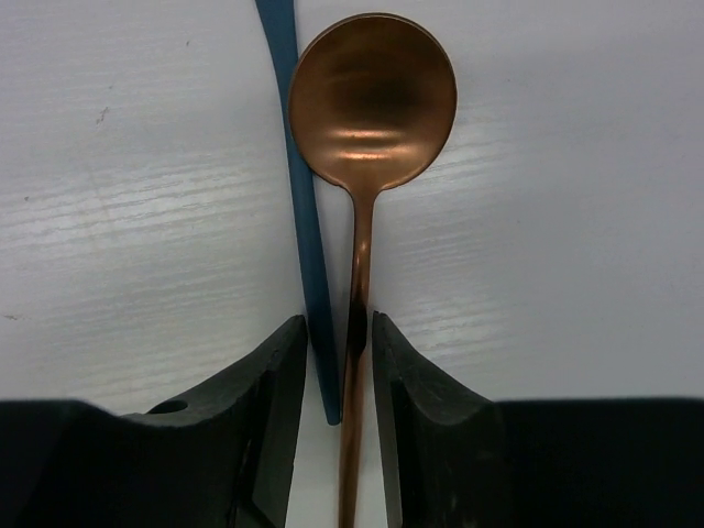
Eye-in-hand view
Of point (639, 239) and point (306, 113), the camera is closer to point (306, 113).
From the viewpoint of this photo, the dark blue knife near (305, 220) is 5.6in away.
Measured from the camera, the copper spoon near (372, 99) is 5.1in away.
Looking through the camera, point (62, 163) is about 5.3in away.
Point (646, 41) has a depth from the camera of 5.5in.
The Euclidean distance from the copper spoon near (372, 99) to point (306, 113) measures 0.8in.
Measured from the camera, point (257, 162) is 5.4in away.
